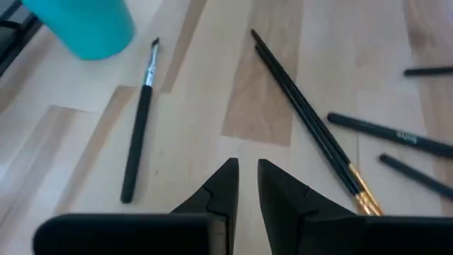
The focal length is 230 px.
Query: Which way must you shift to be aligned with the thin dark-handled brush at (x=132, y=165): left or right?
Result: Left.
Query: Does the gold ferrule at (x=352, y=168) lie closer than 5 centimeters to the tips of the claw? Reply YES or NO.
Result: NO.
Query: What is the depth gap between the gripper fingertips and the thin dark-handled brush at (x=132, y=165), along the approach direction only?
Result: About 3.0 centimeters.
